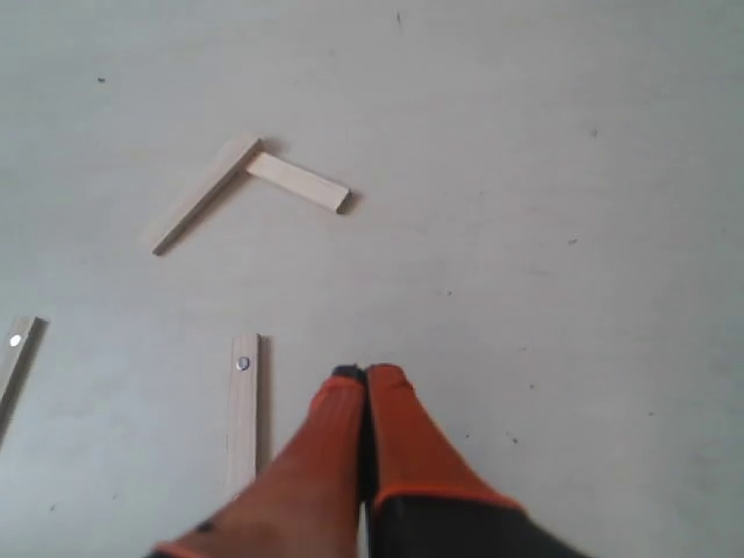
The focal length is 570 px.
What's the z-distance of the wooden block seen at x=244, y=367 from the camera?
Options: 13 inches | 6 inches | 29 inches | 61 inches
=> 13 inches
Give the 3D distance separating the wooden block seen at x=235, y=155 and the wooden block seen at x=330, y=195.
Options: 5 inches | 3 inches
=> 3 inches
